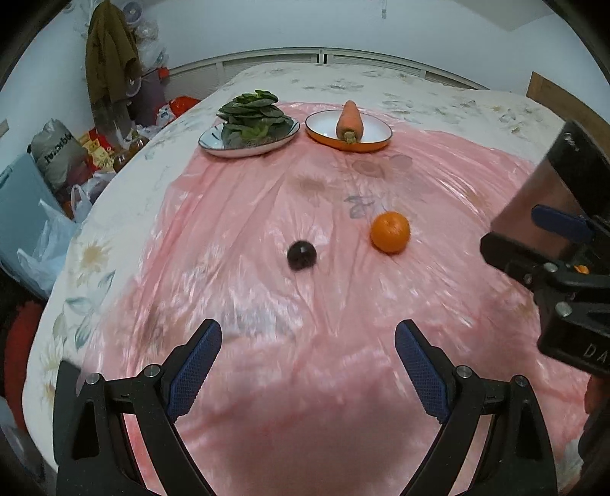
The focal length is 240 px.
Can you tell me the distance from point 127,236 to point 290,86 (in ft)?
2.226

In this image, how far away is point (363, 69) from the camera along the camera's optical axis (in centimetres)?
90.5

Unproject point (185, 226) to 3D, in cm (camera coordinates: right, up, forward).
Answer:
(-14.1, 3.6, 24.6)

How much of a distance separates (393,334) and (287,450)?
131mm

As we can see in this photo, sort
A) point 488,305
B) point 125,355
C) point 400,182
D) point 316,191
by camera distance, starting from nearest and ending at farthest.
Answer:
1. point 125,355
2. point 488,305
3. point 316,191
4. point 400,182

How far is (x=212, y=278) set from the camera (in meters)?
0.210

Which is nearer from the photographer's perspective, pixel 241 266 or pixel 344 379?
pixel 344 379

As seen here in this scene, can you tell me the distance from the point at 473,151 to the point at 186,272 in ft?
1.992

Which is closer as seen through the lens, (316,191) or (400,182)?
(316,191)

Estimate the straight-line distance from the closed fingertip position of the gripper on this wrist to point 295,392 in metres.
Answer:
0.075

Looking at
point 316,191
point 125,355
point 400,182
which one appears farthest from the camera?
point 400,182

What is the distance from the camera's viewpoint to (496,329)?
17.6 centimetres

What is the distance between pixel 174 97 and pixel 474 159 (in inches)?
86.89

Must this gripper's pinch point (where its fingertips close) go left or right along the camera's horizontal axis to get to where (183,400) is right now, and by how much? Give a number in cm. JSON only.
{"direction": "left", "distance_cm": 4.6}

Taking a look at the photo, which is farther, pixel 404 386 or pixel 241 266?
pixel 241 266

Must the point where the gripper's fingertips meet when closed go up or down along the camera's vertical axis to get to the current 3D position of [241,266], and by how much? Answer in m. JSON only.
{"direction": "up", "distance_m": 0.025}

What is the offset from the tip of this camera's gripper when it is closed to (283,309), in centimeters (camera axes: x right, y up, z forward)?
(-2.0, -1.1, 7.2)

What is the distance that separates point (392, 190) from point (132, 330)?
13.86 inches

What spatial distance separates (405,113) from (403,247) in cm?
50.5

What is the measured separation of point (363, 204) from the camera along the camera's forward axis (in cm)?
27.9

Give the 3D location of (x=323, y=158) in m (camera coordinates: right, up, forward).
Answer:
(0.026, 0.151, 0.337)

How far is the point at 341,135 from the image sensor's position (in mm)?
355

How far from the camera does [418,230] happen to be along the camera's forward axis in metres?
0.257

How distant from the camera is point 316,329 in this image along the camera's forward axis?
19.3 centimetres

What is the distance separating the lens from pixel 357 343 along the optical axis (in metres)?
0.184

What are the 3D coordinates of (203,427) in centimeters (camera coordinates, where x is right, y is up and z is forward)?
(-8.1, -13.3, 13.4)

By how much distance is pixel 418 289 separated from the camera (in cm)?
21.3
